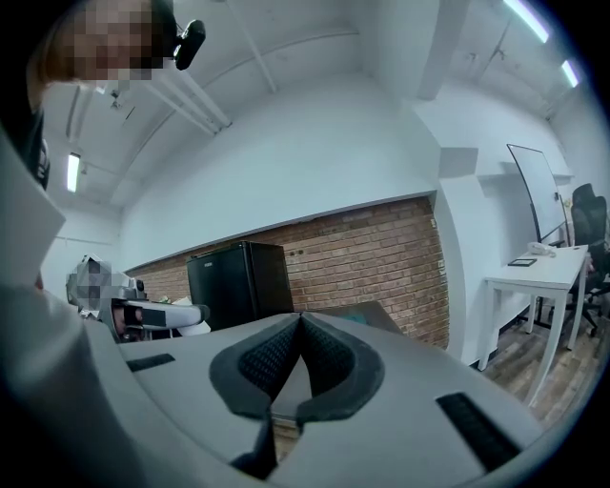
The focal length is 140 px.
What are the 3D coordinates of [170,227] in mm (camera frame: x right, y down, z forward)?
(-1602, -164, 1359)

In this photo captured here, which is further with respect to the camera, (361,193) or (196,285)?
(361,193)

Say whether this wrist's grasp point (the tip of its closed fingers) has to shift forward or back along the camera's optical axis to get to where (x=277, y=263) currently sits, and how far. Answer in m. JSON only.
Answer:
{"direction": "forward", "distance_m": 0.668}

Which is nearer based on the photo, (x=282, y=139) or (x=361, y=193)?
(x=361, y=193)

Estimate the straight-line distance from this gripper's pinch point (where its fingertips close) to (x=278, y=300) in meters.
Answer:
0.65

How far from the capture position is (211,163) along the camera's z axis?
129.5 cm

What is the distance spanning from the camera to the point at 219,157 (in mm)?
1270

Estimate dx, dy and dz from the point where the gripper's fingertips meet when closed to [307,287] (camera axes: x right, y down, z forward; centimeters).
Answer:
(3.5, 29.5, 94.0)

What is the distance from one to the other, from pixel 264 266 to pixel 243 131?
1.49m

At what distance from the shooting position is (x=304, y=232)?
1.10m

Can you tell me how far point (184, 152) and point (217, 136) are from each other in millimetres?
711

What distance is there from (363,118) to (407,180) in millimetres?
667

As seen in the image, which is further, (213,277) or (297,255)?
(297,255)

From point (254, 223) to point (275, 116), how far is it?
1.12m

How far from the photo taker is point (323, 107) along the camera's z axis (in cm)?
105.4

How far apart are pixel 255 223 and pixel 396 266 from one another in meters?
1.08

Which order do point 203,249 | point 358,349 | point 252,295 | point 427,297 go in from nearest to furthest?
1. point 358,349
2. point 252,295
3. point 427,297
4. point 203,249

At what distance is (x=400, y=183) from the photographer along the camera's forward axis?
83.5 cm

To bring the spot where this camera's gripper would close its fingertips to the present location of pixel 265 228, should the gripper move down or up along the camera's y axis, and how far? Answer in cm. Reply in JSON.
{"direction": "up", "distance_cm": 14.9}

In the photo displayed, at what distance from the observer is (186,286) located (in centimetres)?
134.5

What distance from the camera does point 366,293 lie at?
0.94 meters

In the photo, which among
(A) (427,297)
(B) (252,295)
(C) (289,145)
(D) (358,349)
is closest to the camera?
(D) (358,349)

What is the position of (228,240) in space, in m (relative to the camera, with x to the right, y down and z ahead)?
(-0.682, -0.003, 1.217)

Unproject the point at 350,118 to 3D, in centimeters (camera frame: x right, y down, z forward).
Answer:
(39.8, -104.4, 97.8)

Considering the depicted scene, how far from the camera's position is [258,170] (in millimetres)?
1113

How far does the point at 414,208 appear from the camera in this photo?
915mm

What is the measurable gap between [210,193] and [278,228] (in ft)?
2.63
